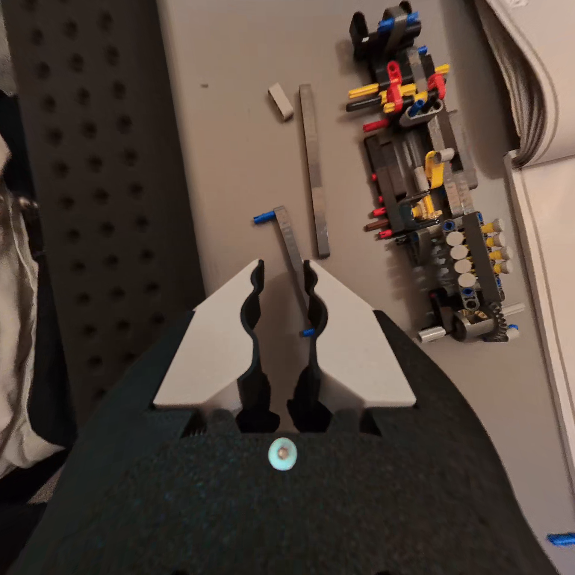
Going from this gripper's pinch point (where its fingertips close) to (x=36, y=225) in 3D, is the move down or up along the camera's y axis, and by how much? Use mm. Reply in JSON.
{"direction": "up", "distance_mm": 37}

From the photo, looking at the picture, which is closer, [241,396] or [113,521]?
[113,521]

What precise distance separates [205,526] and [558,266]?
0.798 ft

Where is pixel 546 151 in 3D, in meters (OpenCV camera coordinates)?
(0.160, -0.084, 0.149)

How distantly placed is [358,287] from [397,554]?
5.82 inches

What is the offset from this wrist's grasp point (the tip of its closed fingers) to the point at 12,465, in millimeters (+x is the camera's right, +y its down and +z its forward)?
(-279, 197, 93)

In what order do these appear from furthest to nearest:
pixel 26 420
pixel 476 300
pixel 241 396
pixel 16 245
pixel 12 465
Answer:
pixel 12 465 > pixel 26 420 > pixel 16 245 > pixel 476 300 > pixel 241 396

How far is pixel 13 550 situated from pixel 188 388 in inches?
12.65

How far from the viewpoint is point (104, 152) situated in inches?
6.08

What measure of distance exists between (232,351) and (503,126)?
0.232 meters

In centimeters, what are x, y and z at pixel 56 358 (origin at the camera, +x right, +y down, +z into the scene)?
(-20.7, 6.4, 21.6)

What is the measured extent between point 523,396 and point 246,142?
0.890 ft

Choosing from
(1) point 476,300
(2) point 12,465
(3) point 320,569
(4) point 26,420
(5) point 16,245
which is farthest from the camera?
(2) point 12,465

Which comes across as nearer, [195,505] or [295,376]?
[195,505]

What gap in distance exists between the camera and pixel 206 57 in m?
0.172

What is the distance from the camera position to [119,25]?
0.499 feet

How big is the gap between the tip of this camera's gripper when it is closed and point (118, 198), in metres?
0.116

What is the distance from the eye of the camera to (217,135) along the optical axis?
0.174 meters

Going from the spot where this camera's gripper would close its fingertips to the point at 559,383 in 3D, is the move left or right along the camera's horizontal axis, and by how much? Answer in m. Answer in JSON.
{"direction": "right", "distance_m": 0.193}

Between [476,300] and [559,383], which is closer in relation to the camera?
[476,300]

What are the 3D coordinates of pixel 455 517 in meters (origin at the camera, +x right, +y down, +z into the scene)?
(0.029, 0.039, 0.041)

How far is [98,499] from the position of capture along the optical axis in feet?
0.154

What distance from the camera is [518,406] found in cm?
17.4

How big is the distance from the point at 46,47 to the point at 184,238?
14.5 centimetres

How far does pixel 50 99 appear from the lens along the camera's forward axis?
154 mm

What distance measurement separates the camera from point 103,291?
0.158 m

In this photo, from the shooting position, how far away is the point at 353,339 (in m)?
0.082
